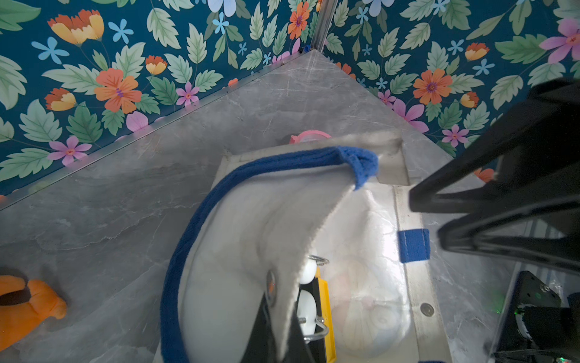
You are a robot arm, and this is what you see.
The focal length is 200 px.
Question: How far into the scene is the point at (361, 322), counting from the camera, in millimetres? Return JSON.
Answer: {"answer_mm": 254}

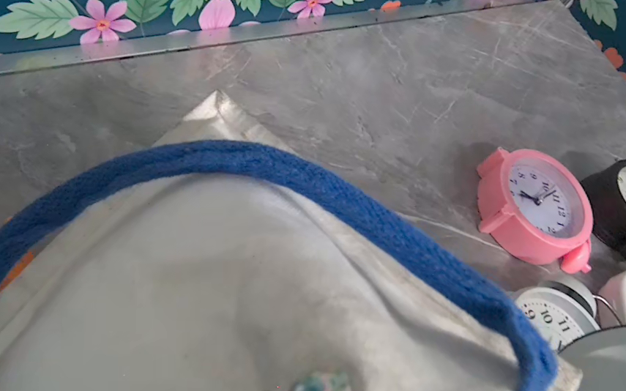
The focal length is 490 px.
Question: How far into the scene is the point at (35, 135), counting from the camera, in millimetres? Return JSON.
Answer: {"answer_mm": 414}

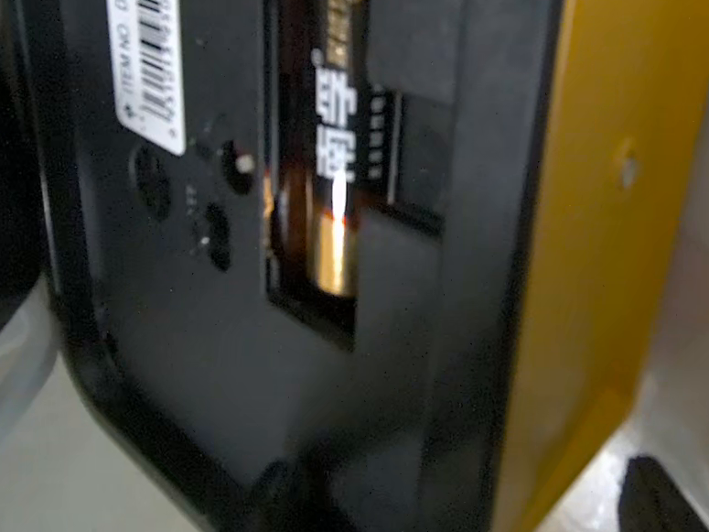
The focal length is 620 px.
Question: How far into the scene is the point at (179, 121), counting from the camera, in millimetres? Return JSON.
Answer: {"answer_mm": 93}

